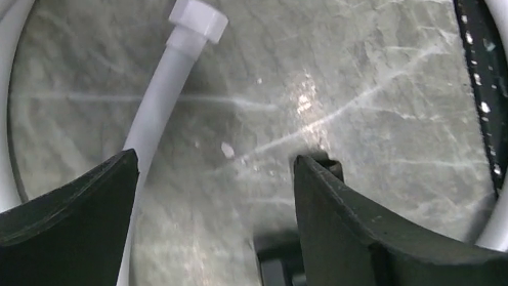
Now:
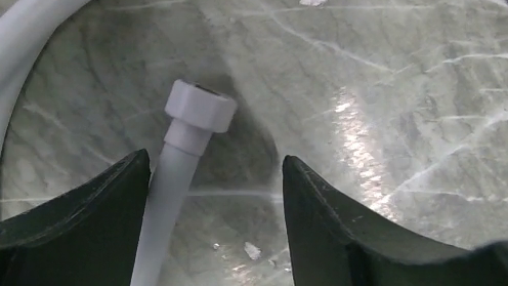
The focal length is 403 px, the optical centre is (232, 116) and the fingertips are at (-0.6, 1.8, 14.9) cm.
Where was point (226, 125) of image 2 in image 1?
[219, 36]
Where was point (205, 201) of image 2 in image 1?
[190, 105]
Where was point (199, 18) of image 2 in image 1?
out of view
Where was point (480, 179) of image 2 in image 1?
[413, 101]
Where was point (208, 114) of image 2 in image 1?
[207, 24]
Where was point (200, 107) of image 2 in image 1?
[201, 18]
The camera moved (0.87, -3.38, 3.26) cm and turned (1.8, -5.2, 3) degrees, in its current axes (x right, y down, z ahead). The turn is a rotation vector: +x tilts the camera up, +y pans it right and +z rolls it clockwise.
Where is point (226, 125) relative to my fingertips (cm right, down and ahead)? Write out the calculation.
Match in image 1: (219, 36)
Lens distortion: small
Without the rotation = (219, 36) rotated by (-1.8, 5.2, -3) degrees = (252, 49)
Parallax in y = 49 - 125 = -76 px
Pixels from centre = 49 - 116 = -67 px
Depth = (focal length × move down - pixels from centre × move ahead) / parallax = (403 × (-3.38) - (-67) × 3.26) / (-76) = (-1362.14 - (-218.42)) / (-76) = -1143.72 / (-76) = 15.0 cm
Right of the camera = (x - centre x) × depth / focal length = (226 - 232) × 15.0 / 403 = -0.2 cm
Down from the camera = (y - centre y) × depth / focal length = (125 - 116) × 15.0 / 403 = 0.3 cm
From the fingertips = (right, down, depth) - fingertips = (-0.2, 0.3, 15.0) - (-0.6, 1.8, 14.9) = (0.4, -1.5, 0.1) cm
If I closed now, would that point be between the fingertips? maybe
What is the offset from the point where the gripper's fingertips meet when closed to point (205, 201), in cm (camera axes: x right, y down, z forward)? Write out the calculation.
Match in image 1: (190, 105)
Lens distortion: small
Without the rotation = (190, 105) rotated by (-1.8, 5.2, -3) degrees = (227, 119)
Parallax in y = 119 - 201 = -82 px
Pixels from centre = 119 - 116 = 3 px
Depth = (focal length × move down - pixels from centre × move ahead) / parallax = (403 × (-3.38) - 3 × 3.26) / (-82) = (-1362.14 - 9.78) / (-82) = -1371.92 / (-82) = 16.7 cm
Right of the camera = (x - centre x) × depth / focal length = (205 - 232) × 16.7 / 403 = -1.1 cm
Down from the camera = (y - centre y) × depth / focal length = (201 - 116) × 16.7 / 403 = 3.5 cm
From the fingertips = (right, down, depth) - fingertips = (-1.1, 3.5, 16.7) - (-0.6, 1.8, 14.9) = (-0.5, 1.7, 1.8) cm
If I closed now, would that point be between the fingertips? no
